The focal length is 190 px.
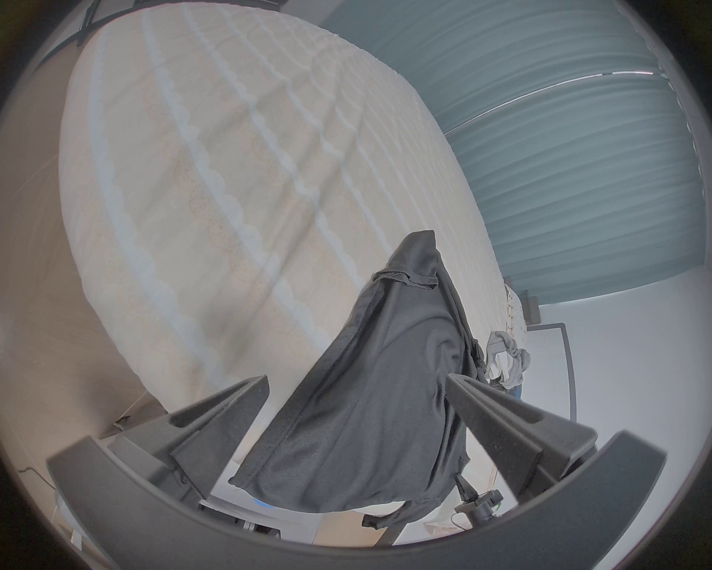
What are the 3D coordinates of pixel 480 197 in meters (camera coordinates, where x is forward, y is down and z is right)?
(1.267, -0.686, 0.976)

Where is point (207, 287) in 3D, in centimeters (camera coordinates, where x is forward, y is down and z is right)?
(11.3, 0.2, -10.2)

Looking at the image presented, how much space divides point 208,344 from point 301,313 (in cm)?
7.5

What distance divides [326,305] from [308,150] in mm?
173

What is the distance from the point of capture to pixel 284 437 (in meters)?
0.118

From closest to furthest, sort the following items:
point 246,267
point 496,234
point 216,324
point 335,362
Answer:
point 216,324 < point 246,267 < point 335,362 < point 496,234

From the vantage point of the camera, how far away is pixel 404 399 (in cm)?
21.8

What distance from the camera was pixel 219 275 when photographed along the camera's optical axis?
11.9cm

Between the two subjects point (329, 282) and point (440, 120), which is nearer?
point (329, 282)

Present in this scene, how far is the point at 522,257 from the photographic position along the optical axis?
4.304ft

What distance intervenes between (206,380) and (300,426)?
0.077 metres

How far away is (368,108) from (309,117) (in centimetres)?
20.8

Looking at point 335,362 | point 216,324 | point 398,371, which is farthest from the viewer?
point 398,371

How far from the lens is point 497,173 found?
1.093 m

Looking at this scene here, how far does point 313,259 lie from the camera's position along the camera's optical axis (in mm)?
173

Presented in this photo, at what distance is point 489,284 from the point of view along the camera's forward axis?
2.496 feet

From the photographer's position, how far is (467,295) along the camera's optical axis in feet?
1.533

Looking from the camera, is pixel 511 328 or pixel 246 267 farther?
pixel 511 328

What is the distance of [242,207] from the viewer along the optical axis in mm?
136

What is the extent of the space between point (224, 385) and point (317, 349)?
79 millimetres

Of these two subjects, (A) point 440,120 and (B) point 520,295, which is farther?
(B) point 520,295

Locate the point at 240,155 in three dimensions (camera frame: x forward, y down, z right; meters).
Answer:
(0.137, -0.116, -0.103)

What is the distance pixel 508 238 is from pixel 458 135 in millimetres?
901
